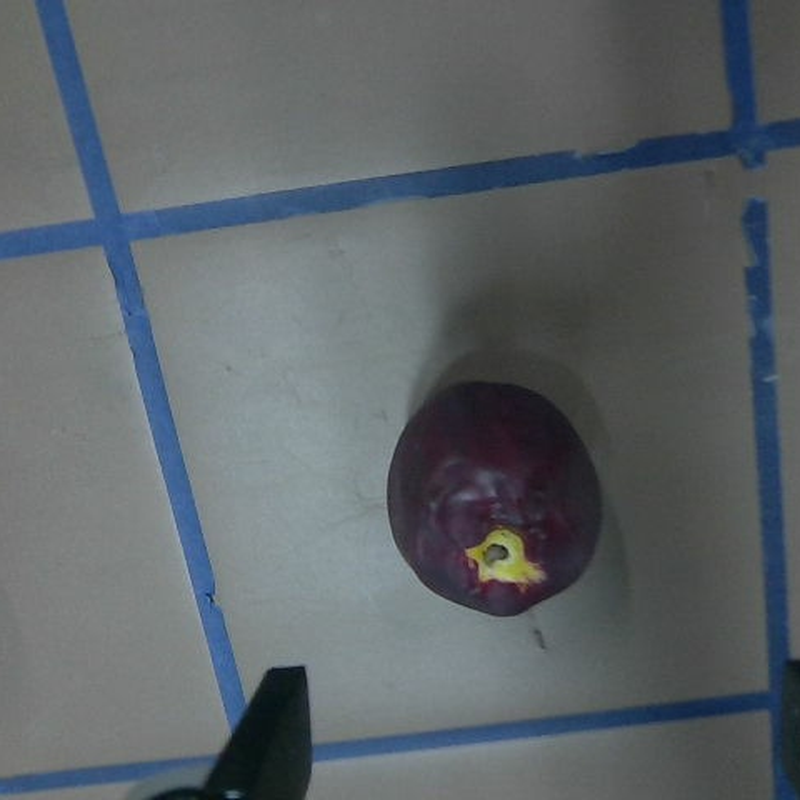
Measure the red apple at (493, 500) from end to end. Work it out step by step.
True size ≈ 7.9 cm
Edge pixels: (437, 393), (544, 598)
Size in pixels = √((544 − 437)² + (598 − 393)²) = 231 px
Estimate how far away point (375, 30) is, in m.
0.27
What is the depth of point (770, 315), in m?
0.30
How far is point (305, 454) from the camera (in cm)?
31.2
